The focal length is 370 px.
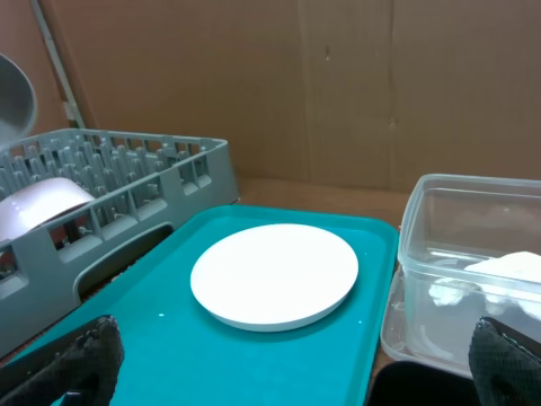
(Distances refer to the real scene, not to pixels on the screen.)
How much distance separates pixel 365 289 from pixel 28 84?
0.440 meters

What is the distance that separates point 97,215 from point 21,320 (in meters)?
0.136

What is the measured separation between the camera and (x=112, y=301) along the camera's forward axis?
1.380 feet

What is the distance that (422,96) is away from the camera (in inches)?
21.08

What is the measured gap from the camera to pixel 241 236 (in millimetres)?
487

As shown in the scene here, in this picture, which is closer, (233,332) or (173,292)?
(233,332)

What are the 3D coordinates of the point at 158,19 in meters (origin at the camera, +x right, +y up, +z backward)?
(-0.214, 0.352, -0.711)

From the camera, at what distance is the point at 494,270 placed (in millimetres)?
337

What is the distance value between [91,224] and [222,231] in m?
0.171

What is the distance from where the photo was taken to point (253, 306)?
37.9cm

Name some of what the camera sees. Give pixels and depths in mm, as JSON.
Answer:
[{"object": "white bowl", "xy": [36, 209], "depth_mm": 408}]

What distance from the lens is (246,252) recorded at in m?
0.468

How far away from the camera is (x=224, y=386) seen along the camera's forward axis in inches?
11.97

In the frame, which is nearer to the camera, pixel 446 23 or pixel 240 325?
pixel 240 325

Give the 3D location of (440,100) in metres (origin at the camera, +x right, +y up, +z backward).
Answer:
(0.253, 0.152, -0.526)

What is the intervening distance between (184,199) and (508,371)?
50.9cm

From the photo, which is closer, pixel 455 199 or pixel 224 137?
pixel 455 199

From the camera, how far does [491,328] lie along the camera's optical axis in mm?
82
